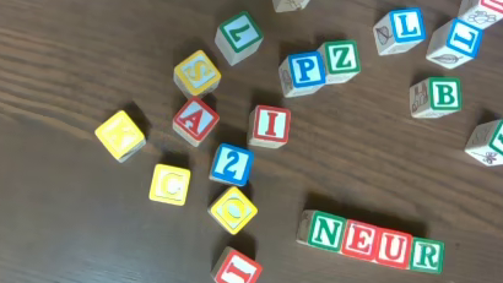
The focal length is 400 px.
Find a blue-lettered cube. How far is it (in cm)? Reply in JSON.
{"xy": [231, 166], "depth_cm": 33.2}
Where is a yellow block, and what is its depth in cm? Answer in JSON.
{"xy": [171, 177], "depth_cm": 32.6}
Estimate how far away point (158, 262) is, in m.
0.351
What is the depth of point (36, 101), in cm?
35.2
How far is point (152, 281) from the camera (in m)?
0.349
